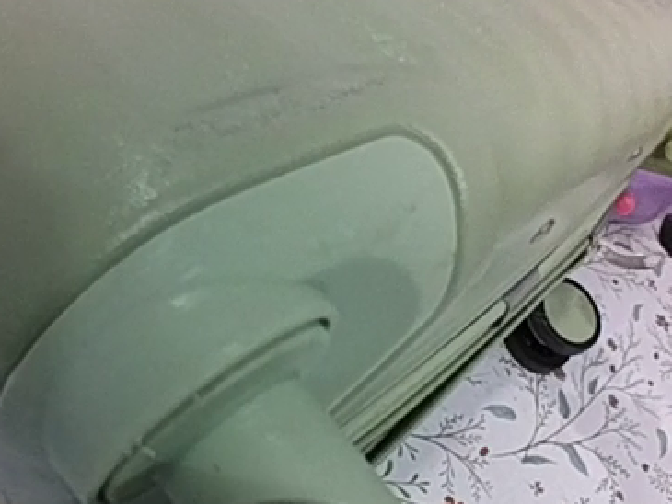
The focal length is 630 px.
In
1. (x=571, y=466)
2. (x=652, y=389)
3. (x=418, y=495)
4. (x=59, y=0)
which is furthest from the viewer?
(x=652, y=389)

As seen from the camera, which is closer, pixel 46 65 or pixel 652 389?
pixel 46 65

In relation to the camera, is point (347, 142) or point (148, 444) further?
point (347, 142)

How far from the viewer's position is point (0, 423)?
6.5 centimetres

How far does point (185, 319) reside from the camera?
68mm

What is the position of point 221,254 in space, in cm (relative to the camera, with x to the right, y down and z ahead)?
(-1.3, 0.0, 7.2)

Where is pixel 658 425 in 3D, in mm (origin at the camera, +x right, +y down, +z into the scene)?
(264, 134, 451)

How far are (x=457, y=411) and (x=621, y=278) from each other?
0.892 feet

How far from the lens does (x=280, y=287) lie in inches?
3.01

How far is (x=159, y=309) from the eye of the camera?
0.067 meters

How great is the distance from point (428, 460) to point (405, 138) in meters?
0.288

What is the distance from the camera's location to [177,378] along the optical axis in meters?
0.065

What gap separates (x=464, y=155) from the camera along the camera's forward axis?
0.106 metres

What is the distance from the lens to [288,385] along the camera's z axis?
7.8 cm

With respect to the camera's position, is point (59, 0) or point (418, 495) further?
point (418, 495)

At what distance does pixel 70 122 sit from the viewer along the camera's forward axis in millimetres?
74

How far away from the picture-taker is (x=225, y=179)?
2.96 inches

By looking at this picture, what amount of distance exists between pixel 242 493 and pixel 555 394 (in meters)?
0.397

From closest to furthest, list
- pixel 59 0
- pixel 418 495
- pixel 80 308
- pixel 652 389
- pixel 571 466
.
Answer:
pixel 80 308, pixel 59 0, pixel 418 495, pixel 571 466, pixel 652 389

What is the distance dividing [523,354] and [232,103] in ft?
1.230

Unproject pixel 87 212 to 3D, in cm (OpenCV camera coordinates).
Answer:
(-2.8, -0.5, 6.7)

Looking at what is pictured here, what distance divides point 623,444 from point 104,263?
45.1 cm
